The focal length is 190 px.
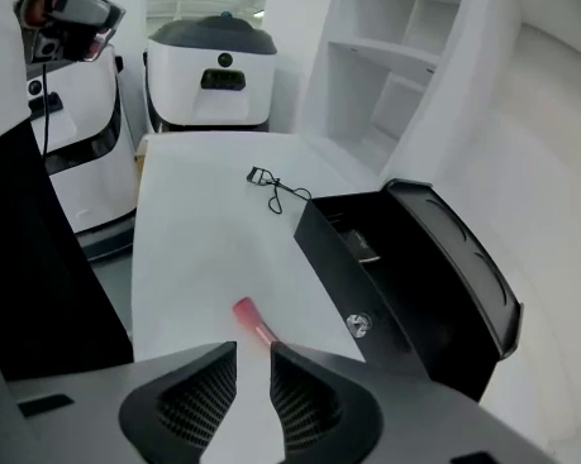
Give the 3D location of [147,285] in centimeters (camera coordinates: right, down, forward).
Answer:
(-12.6, 4.5, 13.5)

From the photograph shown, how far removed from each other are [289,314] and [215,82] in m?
0.797

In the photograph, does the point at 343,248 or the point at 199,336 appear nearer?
the point at 199,336

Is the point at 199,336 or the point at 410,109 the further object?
the point at 410,109

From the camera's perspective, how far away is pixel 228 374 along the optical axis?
0.084m

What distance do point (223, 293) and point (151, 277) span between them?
7.0 cm

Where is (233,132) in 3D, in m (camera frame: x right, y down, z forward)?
(-0.127, -0.241, 0.420)

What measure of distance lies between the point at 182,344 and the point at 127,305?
85.8 cm

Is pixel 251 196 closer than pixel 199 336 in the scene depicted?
No

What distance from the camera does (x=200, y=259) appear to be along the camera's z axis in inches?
6.75

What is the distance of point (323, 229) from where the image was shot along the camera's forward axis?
180mm

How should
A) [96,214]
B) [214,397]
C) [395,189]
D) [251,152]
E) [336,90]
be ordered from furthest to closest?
[96,214] > [336,90] > [251,152] > [395,189] > [214,397]

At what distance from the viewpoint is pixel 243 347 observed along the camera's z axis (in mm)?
130

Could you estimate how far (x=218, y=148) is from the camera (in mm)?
343

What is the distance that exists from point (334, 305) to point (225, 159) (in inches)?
11.35

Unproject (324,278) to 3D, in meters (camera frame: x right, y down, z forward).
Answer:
(0.035, 0.046, 0.189)

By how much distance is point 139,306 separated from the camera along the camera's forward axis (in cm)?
12.1

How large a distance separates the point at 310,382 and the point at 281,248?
0.152 metres

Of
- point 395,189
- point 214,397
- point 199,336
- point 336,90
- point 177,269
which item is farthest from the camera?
point 336,90

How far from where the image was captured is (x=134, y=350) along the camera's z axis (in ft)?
0.317

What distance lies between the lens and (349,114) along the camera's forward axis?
1.623 feet

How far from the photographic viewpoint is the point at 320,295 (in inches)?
7.26

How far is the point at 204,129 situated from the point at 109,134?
15.87 inches
